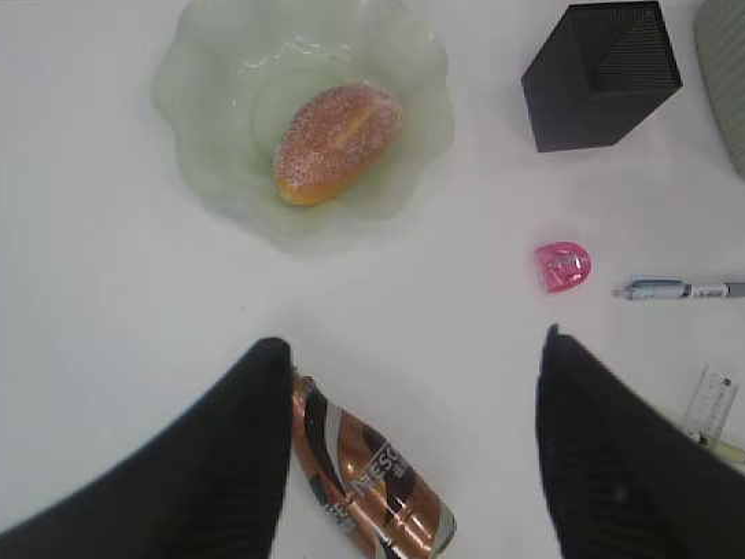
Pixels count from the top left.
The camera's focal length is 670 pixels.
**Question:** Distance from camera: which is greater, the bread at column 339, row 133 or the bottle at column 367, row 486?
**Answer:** bread

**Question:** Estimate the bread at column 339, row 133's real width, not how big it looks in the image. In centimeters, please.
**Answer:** 6.4

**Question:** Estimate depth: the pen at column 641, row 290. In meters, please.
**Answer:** 0.534

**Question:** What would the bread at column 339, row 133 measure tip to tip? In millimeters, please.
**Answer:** 109

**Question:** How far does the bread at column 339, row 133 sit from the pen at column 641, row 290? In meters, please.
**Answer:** 0.267

